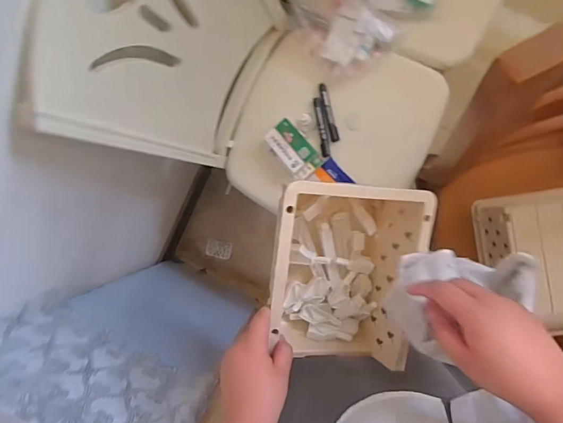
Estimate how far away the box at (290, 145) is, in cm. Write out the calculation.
Opposite edges: (271, 129), (312, 173)
Real size parallel to the image plane ≈ 13.1 cm
Size in pixels = √((312 - 271)² + (173 - 129)²) = 60 px
Focal length ≈ 420 px
Depth = focal length × real size / size in pixels = 420 × 13.1 / 60 = 91.7 cm
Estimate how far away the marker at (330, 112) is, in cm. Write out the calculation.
Opposite edges: (321, 83), (336, 142)
Real size parallel to the image plane ≈ 13.5 cm
Size in pixels = √((336 - 321)² + (142 - 83)²) = 61 px
Depth = focal length × real size / size in pixels = 420 × 13.5 / 61 = 93.0 cm
